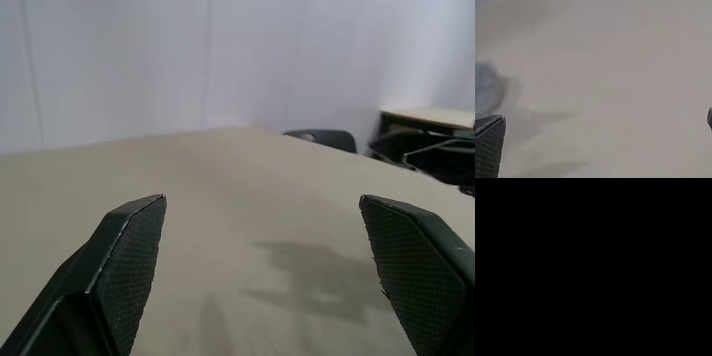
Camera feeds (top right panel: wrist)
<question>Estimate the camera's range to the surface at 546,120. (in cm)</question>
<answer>32.1 cm</answer>
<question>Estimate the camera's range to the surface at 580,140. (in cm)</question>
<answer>29.0 cm</answer>
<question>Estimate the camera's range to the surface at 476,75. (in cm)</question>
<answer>38.3 cm</answer>
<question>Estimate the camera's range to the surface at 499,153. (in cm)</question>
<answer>10.0 cm</answer>
